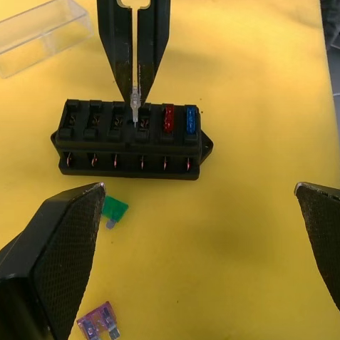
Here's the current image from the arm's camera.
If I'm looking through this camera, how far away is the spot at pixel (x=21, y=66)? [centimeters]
approx. 23.8 cm
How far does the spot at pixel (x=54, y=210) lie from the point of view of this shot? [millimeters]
approx. 71 mm
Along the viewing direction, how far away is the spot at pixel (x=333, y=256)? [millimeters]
approx. 79 mm
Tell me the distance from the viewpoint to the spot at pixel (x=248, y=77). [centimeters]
approx. 24.4 cm
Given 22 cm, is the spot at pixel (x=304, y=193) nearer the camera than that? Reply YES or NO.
YES
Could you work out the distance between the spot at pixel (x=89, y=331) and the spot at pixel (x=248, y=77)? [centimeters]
approx. 22.1 cm
